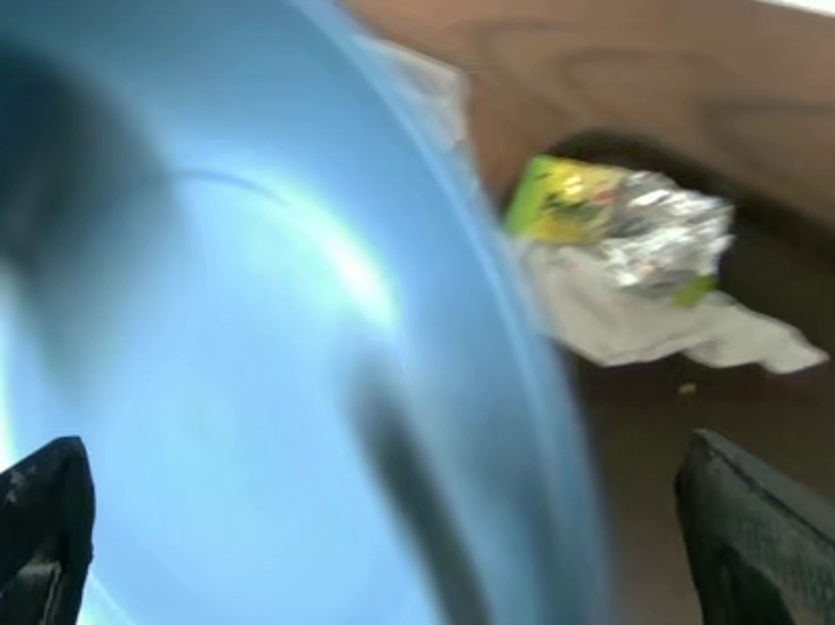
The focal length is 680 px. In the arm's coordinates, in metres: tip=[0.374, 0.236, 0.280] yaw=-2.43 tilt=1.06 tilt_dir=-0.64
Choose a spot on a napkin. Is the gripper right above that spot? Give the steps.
Napkin: at (649, 325)
Going straight down, the gripper lands at: (456, 535)
Gap right in the image: about 0.043 m
Gap up in the image: about 0.144 m
Image right, in the arm's axes = (cos(yaw), sin(yaw)) = (cos(-2.43), sin(-2.43)) = (-0.757, -0.653)
Image up, in the arm's axes = (-sin(yaw), cos(yaw)) = (0.653, -0.757)
Move = gap right * image right + gap up * image up = 0.043 * (-0.757, -0.653) + 0.144 * (0.653, -0.757) = (0.061, -0.137) m
Goal = tip + move = (0.374, 0.236) + (0.061, -0.137) = (0.435, 0.099) m
Distance to move = sqrt(0.061^2 + (-0.137)^2) = 0.150 m
Lined up (within 0.02 m)? 0.150 >= 0.02, so no
